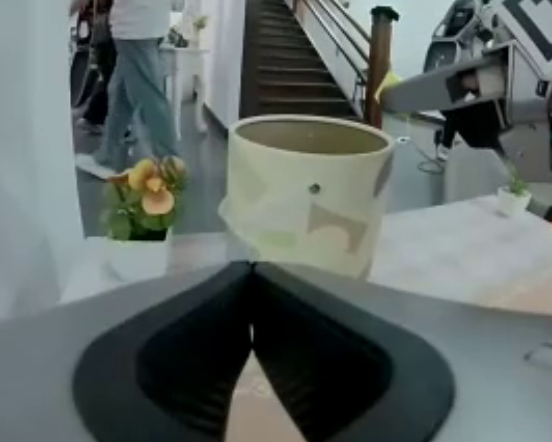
What's the depth to the container seen at [306, 191]?

0.268 m

How far off is the point at [131, 274] from whoever took this picture?

0.357 m

how much further is the point at [189, 57] than the point at [345, 173] from the cam

2.035 m

